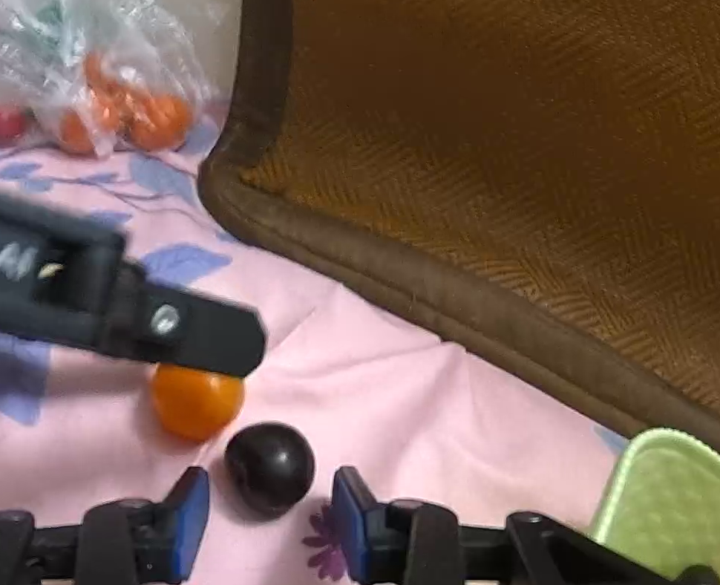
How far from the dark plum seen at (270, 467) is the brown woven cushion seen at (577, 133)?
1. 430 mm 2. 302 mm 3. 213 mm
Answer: 3
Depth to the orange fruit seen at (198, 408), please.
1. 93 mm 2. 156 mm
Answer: 2
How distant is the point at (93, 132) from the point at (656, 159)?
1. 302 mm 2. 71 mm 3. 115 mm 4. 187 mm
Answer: 1
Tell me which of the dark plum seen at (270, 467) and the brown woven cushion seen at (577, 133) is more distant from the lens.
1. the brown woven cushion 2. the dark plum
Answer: 1
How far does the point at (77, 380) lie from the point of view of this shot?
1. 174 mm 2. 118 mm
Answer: 1
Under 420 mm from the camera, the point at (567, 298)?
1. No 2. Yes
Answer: 2
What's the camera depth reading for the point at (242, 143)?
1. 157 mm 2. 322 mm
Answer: 2
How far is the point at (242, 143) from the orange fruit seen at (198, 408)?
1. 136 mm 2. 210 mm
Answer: 2
